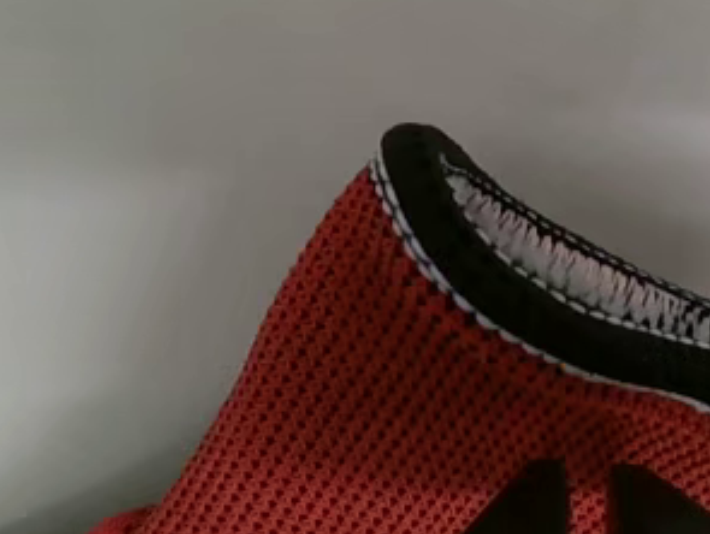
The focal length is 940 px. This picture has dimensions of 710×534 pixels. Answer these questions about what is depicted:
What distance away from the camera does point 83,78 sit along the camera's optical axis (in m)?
0.13

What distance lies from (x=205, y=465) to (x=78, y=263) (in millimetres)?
37

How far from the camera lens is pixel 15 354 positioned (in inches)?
5.71

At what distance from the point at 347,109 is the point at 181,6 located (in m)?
0.03

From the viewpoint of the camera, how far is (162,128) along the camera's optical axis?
0.13m

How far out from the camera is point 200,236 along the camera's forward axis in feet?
0.45

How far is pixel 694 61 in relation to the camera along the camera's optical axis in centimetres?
12.1

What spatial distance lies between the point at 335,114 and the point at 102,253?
39 millimetres

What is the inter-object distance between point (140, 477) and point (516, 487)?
0.07m

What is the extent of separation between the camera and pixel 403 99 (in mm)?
127

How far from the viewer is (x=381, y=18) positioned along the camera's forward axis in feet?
0.41

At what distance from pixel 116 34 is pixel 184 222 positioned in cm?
2.6

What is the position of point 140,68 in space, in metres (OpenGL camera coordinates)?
(-0.028, 0.026, -0.131)

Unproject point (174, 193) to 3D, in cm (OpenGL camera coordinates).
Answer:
(-2.4, 1.0, -13.5)

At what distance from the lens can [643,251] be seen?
0.13 m

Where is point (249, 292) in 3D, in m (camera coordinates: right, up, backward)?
(-0.015, -0.004, -0.137)

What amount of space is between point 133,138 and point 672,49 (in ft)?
0.24

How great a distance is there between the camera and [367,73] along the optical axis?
12.7cm
